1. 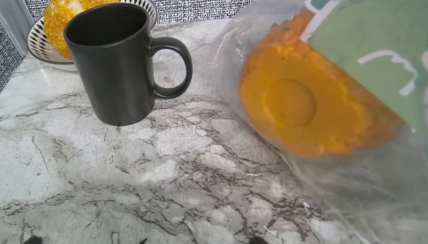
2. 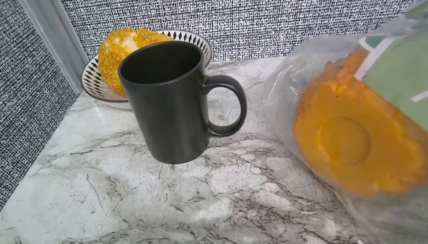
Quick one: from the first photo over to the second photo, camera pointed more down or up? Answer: up
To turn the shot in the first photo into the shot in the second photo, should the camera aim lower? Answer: no
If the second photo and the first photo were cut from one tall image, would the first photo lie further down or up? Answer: down
